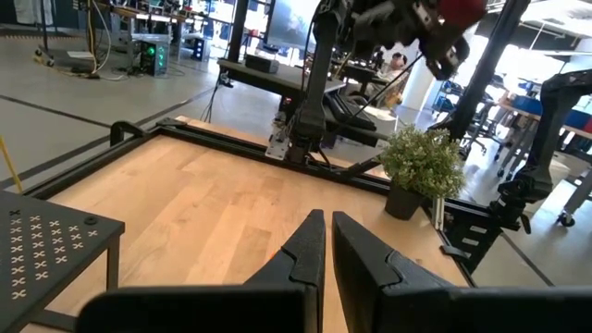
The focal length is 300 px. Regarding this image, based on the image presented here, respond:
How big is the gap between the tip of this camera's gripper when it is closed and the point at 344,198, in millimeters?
630

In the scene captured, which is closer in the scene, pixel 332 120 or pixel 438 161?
pixel 438 161

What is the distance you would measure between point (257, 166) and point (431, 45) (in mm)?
502

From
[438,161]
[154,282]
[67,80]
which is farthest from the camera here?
[67,80]

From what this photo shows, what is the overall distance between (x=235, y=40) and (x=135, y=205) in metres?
0.975

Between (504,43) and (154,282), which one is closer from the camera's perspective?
(154,282)

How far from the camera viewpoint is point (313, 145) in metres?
0.802

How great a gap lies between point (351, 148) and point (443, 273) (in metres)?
0.691

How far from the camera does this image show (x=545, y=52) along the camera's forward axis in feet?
14.212

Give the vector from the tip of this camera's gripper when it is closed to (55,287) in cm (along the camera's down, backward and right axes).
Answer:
(5.8, -8.4, -16.9)

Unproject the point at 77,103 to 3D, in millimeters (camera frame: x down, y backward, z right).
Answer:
(-670, -2989, -2232)

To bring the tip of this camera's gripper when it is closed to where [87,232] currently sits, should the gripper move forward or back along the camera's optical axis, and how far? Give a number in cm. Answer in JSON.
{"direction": "forward", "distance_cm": 12.9}

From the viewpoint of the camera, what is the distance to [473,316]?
1.41 inches

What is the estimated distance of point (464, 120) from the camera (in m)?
0.706

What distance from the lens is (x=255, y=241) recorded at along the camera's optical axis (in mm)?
498

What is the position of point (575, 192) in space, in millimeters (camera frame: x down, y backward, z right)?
(261, -3319, 3108)

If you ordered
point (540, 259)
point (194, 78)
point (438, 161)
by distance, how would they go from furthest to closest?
point (194, 78)
point (540, 259)
point (438, 161)

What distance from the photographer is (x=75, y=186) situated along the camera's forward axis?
1.639 ft

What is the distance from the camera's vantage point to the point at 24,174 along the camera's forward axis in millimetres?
1830

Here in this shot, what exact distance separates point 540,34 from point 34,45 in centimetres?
752.0

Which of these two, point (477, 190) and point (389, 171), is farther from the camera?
point (477, 190)

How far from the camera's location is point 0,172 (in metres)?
1.786

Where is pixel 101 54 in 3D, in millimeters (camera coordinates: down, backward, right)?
(-1661, -4263, -2836)

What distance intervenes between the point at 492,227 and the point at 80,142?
2748 mm

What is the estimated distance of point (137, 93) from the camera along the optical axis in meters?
3.704

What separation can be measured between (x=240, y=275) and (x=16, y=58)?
16.305 feet

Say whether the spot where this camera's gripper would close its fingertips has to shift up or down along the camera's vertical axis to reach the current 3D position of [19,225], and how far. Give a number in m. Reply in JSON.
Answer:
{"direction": "down", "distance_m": 0.024}
